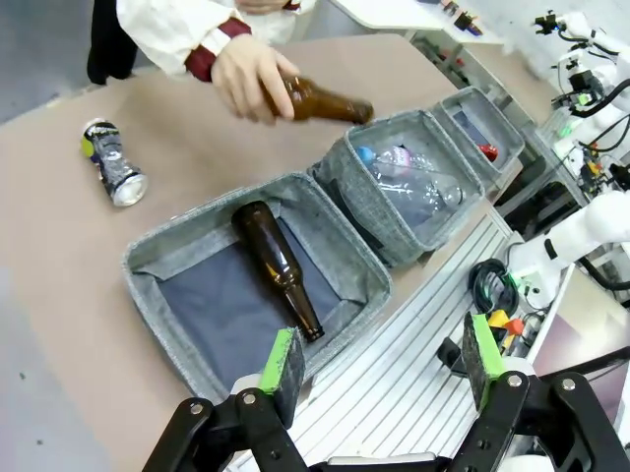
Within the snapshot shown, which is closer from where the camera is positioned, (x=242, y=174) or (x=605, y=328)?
(x=242, y=174)

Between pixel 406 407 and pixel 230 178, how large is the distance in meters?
0.522

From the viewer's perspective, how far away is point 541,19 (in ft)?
4.493

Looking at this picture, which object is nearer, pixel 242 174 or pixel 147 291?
pixel 147 291

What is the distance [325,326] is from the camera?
46.8 cm

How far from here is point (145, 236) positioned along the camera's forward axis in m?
0.349

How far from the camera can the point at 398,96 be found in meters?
0.824

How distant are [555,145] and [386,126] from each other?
1548mm

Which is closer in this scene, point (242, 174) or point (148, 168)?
point (148, 168)

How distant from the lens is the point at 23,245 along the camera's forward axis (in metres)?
0.352

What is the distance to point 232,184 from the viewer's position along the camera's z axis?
20.58 inches

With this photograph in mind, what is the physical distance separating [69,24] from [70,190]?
203.9 centimetres

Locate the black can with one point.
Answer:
(111, 174)

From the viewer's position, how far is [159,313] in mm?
383

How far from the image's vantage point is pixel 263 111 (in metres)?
0.390

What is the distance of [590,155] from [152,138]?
7.649 ft

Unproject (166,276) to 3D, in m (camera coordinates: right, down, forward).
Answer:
(-0.183, 0.044, 0.415)

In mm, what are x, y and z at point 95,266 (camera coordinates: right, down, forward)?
(-274, 32, 389)
